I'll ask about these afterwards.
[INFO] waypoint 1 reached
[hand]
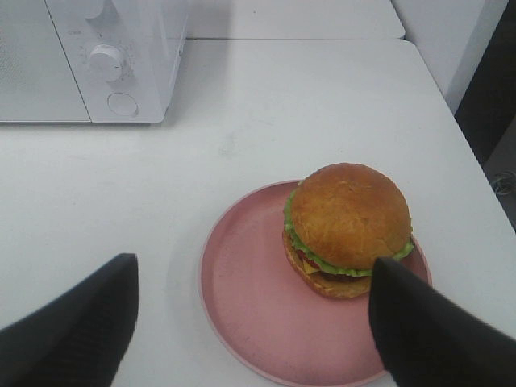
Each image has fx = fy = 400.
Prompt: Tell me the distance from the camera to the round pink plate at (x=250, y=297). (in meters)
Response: 0.376

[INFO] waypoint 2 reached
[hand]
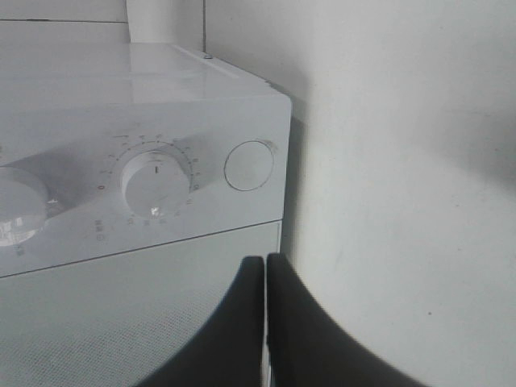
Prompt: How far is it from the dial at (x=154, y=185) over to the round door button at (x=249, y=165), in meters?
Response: 0.065

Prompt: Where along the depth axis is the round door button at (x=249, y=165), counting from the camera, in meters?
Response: 0.264

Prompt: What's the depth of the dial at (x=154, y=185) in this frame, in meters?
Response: 0.227

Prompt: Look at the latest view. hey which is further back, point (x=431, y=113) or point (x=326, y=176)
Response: point (x=326, y=176)

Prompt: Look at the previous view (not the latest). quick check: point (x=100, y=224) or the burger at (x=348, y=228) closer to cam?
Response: burger at (x=348, y=228)

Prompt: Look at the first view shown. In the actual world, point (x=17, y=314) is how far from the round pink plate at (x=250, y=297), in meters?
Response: 0.213

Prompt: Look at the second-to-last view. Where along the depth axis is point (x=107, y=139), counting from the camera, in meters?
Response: 0.529

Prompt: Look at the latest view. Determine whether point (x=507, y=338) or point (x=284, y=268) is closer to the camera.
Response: point (x=284, y=268)

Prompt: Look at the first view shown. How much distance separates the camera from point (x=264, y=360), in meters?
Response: 0.337

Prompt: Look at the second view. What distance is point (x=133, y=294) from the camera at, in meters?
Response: 0.269

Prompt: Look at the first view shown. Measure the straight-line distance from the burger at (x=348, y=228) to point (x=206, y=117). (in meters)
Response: 0.303

